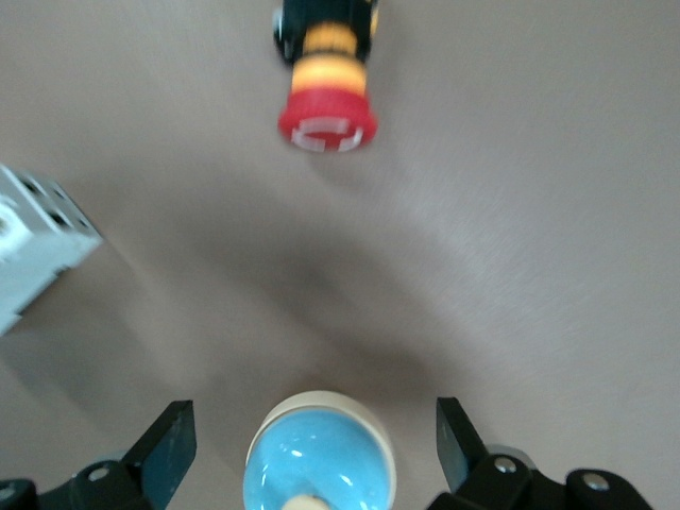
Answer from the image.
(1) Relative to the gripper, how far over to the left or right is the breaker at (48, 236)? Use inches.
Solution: left 4.0
